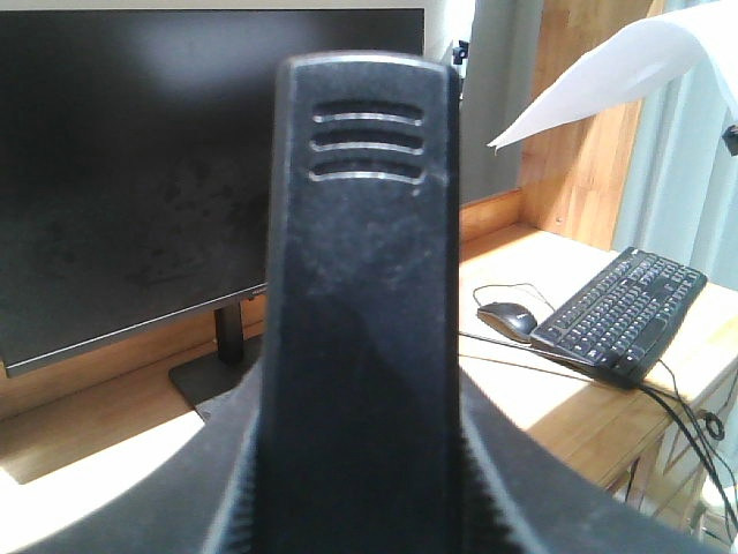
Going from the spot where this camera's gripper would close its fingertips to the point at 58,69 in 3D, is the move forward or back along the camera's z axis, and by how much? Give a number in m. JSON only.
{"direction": "forward", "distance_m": 0.377}

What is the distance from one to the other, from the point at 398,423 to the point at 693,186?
137.1cm

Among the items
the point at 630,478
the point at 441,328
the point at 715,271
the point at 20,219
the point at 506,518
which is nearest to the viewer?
the point at 506,518

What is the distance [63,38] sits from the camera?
493mm

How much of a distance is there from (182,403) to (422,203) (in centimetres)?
71.6

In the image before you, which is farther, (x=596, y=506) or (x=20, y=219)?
(x=20, y=219)

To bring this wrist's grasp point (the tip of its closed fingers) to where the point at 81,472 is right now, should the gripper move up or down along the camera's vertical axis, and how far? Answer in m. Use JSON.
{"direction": "down", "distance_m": 0.210}

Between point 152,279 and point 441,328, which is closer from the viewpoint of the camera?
point 441,328

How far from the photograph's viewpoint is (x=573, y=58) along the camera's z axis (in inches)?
42.21

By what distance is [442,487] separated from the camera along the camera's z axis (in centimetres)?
7.2

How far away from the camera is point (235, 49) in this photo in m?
0.587

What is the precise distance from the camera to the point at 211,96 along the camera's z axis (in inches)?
23.01

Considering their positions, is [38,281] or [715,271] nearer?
[38,281]

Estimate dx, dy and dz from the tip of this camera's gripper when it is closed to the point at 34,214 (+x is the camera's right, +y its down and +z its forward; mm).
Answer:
(-282, -66, 395)

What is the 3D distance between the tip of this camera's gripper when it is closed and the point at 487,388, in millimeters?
691

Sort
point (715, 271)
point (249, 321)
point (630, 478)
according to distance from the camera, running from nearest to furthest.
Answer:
point (630, 478) → point (249, 321) → point (715, 271)

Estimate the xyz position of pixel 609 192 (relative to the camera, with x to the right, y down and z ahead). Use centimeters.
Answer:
(51.2, -12.3, 113.6)

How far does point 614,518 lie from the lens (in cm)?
6.3

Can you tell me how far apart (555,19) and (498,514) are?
118.0 cm

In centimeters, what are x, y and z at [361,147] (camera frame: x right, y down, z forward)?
(0.2, -1.7, 9.3)

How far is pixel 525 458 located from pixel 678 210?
1350 millimetres

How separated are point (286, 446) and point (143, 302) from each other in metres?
0.561

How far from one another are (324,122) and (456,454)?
0.182 feet

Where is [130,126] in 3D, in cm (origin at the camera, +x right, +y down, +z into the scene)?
(-20.7, -12.1, 54.5)

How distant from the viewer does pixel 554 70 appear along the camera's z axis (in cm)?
110.4

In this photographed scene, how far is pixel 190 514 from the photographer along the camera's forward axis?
65mm

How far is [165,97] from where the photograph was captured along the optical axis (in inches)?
21.93
